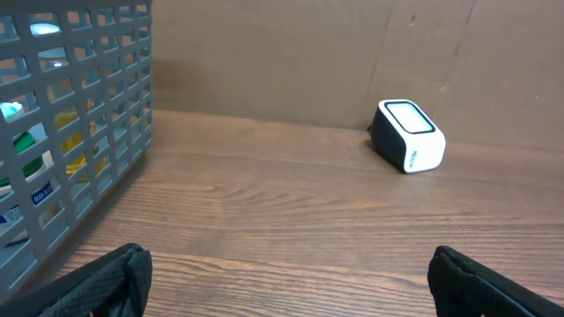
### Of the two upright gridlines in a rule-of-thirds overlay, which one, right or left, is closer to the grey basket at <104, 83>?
Left

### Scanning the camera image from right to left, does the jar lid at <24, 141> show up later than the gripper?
Yes

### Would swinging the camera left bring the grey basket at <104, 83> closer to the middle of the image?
Yes

